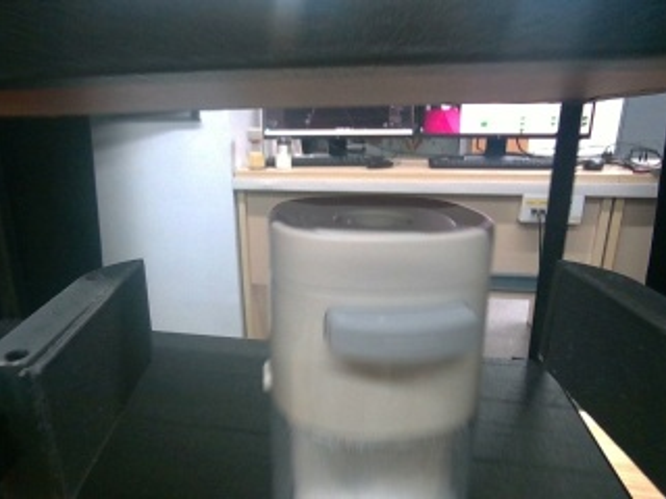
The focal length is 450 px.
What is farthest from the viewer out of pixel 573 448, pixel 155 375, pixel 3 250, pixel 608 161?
pixel 608 161

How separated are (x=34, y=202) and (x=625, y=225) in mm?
1878

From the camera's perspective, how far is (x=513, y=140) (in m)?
1.76

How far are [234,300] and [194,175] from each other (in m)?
0.48

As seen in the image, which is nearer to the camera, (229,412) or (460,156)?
(229,412)

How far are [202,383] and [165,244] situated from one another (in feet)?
4.03

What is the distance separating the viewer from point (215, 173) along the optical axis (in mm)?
1562

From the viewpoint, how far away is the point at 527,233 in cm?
147.3

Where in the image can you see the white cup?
(379, 344)

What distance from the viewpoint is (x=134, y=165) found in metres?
1.60

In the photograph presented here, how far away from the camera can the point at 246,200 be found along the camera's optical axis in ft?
5.21

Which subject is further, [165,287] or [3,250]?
[165,287]

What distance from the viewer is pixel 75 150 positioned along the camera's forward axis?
1.37 meters

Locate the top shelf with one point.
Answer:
[302, 53]

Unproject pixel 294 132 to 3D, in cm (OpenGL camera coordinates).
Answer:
(-15.7, 47.0, -180.3)

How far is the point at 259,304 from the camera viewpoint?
168.4cm

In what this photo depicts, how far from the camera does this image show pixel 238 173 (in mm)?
1572

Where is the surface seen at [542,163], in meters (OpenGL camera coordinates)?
(0.703, 0.292, -1.570)

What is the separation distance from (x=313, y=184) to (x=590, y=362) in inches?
56.03
